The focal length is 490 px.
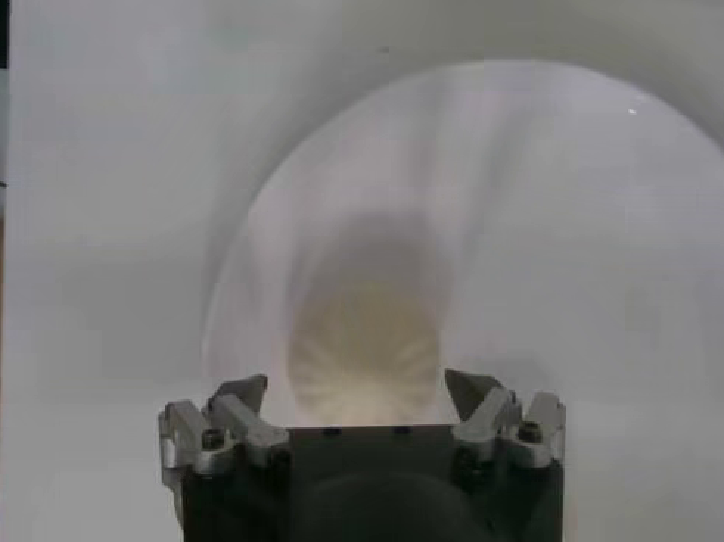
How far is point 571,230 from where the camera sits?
0.277 metres

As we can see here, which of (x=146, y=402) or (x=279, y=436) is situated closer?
(x=279, y=436)

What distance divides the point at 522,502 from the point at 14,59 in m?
0.321

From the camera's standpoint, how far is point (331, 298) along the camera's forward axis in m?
0.266

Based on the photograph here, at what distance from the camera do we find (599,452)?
28.0 centimetres

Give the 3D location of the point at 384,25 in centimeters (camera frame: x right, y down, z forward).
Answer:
(1.2, -13.8, 27.6)

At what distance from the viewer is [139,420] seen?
26.5cm

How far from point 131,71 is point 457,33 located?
18.4 centimetres

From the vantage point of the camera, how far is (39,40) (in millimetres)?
259

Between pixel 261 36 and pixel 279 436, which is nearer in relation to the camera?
pixel 279 436

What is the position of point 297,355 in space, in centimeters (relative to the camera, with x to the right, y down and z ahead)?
(-3.6, 4.7, 26.5)

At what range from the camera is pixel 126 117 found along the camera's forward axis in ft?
0.866

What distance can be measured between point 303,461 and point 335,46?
0.224 metres

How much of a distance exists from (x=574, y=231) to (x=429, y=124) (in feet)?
0.334

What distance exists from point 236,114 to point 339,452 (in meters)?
0.197

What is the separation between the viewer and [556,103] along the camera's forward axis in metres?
0.266

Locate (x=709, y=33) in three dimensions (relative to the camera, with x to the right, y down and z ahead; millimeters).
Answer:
(203, -139, 290)

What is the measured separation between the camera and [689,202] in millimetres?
276

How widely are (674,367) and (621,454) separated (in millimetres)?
58

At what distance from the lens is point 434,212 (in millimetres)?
271

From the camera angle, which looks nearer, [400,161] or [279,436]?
[279,436]
